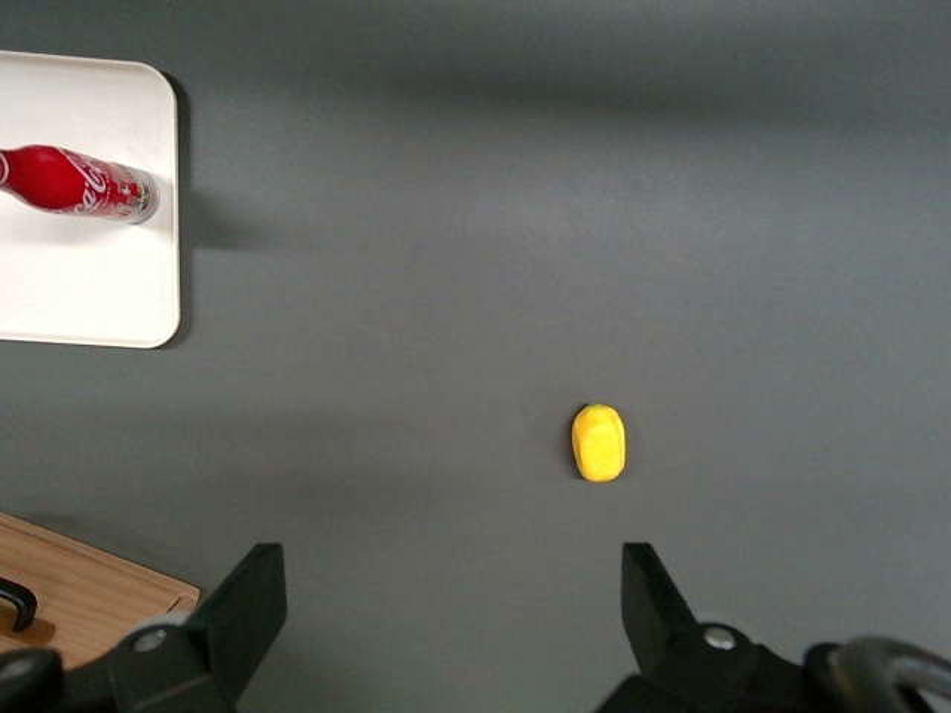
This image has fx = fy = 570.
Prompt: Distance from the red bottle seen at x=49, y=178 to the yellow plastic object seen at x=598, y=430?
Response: ~50.1 centimeters

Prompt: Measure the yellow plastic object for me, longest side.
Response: ~7.7 centimeters

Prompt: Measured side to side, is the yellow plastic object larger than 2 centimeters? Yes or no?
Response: yes

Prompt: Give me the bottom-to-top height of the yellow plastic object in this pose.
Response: ~4.3 centimeters

